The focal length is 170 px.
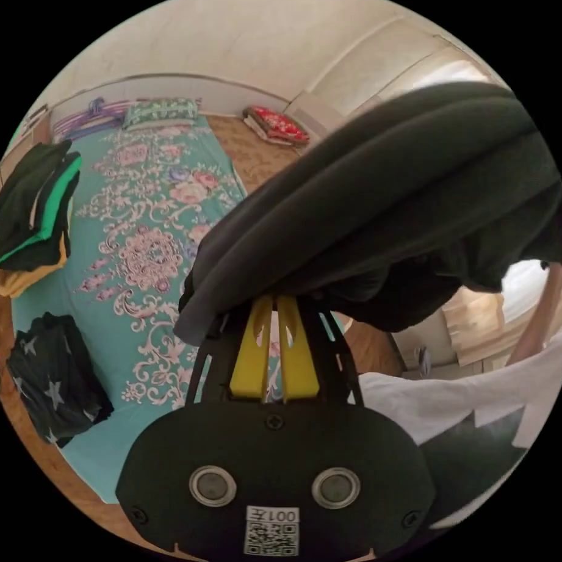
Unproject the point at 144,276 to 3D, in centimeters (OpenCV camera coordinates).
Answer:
(-34.7, -1.5, 35.4)

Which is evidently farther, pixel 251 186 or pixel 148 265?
pixel 251 186

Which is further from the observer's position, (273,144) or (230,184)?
(273,144)

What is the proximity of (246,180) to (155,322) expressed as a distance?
685 mm

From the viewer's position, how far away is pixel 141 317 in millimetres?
318

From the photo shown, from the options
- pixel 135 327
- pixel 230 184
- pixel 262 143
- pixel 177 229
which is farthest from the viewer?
pixel 262 143

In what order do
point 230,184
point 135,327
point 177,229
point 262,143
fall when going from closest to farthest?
point 135,327, point 177,229, point 230,184, point 262,143

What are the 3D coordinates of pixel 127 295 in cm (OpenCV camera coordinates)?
(-37.3, 3.0, 31.4)

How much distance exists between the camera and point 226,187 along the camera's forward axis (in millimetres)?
613

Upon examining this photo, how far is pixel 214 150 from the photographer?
70.3 centimetres

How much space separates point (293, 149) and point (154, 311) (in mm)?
1543

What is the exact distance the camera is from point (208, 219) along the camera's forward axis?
0.510m

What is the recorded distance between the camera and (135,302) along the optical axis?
0.322 metres

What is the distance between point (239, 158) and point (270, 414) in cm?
102.8

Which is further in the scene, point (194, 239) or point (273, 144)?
point (273, 144)

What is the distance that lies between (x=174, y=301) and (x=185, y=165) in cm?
58.7

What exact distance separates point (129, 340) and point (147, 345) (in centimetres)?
4.8

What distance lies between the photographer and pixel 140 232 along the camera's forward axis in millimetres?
383

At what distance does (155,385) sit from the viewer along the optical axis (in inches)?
10.94

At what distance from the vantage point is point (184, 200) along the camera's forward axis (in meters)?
0.495

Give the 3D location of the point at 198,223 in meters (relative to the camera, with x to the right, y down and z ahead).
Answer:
(-0.257, -0.182, 0.486)

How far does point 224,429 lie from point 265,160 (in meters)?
1.148

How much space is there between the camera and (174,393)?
0.295 m
